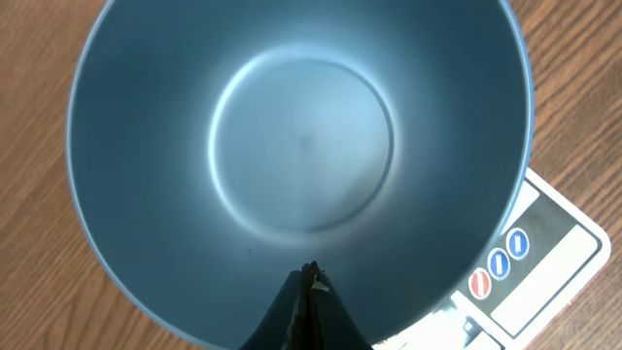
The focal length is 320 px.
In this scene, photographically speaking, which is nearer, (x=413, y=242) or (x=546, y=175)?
(x=413, y=242)

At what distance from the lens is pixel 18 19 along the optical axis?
0.901 feet

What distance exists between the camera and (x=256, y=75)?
173 millimetres

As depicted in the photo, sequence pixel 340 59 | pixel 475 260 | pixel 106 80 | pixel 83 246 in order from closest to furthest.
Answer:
pixel 475 260 < pixel 106 80 < pixel 340 59 < pixel 83 246

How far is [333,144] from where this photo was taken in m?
0.168

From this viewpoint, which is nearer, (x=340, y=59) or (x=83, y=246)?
(x=340, y=59)

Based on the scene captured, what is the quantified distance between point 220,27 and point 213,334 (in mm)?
138

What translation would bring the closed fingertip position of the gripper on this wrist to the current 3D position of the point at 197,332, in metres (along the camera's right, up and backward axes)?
(-0.044, -0.027, -0.027)

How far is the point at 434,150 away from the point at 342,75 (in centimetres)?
6.3

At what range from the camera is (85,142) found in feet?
0.409

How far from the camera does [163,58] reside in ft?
0.479

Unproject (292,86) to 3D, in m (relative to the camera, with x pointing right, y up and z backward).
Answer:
(-0.011, 0.049, -0.172)

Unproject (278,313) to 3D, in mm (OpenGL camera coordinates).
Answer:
(-7, -29, -67)

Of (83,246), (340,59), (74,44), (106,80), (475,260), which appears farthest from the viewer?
(74,44)

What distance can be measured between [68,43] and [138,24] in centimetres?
19.1

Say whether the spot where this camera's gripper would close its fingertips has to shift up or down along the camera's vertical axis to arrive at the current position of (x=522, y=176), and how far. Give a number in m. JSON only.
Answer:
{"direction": "up", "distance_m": 0.033}

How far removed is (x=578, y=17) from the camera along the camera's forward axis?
0.188 metres

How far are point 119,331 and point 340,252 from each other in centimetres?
18.0

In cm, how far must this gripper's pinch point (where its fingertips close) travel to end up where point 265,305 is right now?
5.8

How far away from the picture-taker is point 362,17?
0.485 ft

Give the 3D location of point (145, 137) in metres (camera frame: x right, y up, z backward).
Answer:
(-0.079, 0.018, -0.150)

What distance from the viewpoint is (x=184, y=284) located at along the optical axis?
0.137 meters

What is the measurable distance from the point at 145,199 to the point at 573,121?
23.7 centimetres

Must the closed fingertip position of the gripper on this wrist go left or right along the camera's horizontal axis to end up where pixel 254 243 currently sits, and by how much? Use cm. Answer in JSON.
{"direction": "left", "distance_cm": 2.9}

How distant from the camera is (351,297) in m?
0.134

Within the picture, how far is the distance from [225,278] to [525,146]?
132 mm
